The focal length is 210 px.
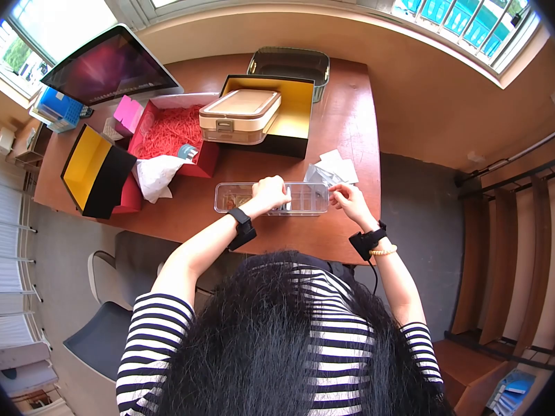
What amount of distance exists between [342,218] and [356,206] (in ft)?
0.460

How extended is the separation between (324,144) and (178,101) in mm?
507

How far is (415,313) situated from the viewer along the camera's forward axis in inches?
11.84

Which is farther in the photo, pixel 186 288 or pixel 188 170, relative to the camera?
pixel 188 170

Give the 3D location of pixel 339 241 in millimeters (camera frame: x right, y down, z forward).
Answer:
(177, 94, 583)

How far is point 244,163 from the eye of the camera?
0.627m

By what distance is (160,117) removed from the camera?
627 mm

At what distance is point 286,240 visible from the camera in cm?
59.3

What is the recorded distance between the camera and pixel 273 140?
1.953ft

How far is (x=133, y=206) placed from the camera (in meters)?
0.582

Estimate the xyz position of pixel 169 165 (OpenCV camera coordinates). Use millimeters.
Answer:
(-293, -116, 517)

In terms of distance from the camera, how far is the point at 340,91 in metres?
0.680

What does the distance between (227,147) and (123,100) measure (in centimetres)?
38.3

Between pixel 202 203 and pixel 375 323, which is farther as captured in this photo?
pixel 202 203

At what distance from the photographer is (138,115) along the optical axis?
544 millimetres

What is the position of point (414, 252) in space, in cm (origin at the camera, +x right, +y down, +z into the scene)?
(100.2, 32.5, 129.8)

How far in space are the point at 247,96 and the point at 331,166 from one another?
34.0 centimetres

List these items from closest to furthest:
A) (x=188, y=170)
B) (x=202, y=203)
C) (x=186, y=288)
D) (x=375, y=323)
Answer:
1. (x=375, y=323)
2. (x=186, y=288)
3. (x=188, y=170)
4. (x=202, y=203)

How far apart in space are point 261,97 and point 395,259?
0.580m

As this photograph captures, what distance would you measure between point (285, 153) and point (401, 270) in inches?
17.56

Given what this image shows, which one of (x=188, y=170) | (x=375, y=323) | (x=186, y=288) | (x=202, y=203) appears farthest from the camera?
(x=202, y=203)

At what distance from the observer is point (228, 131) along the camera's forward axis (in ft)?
1.433

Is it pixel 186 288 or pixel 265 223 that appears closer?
pixel 186 288
